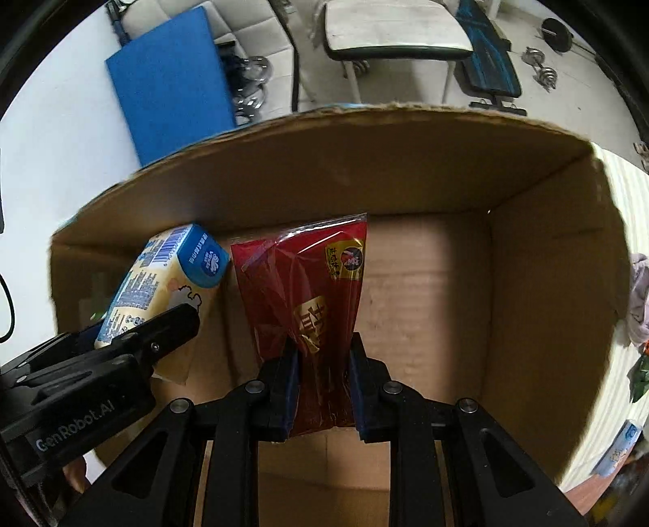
Q1. Depth of pixel [522, 313] from the viewer? Report lengths in m.
A1. 0.107

Q2. Depth of the red snack bag @ [312, 292] from the viewer? Report lengths in m.
A2. 0.107

Q3. Depth of pixel [412, 284] from the viewer? Report lengths in m.
A3. 0.159

Q4. Depth of pixel [519, 218] from the viewer? Report lengths in m.
A4. 0.105

Q5. Depth of pixel [370, 320] from the viewer? Report lengths in m.
A5. 0.167

Q6. Depth of pixel [289, 268] from the viewer? Report lengths in m.
A6. 0.106

Q7. Which is farther out, pixel [243, 100] or pixel [333, 184]?
A7. pixel [243, 100]

